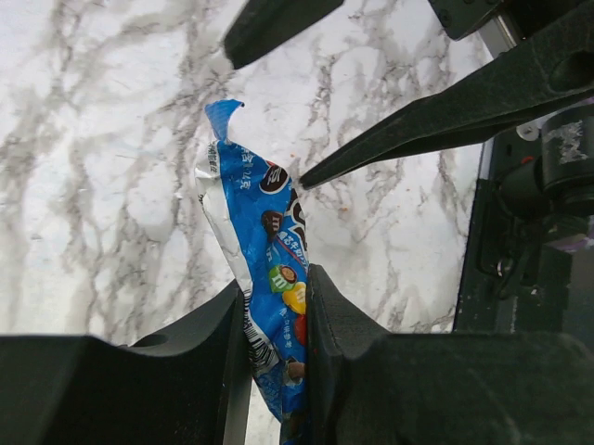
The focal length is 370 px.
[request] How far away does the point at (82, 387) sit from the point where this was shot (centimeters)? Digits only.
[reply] 3.3
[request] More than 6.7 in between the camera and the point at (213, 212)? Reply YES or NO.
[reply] NO
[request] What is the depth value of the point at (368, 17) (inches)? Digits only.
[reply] 18.0
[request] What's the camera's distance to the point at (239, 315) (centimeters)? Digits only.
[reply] 9.8
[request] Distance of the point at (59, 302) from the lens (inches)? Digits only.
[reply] 12.7
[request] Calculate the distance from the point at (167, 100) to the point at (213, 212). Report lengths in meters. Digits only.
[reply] 0.330
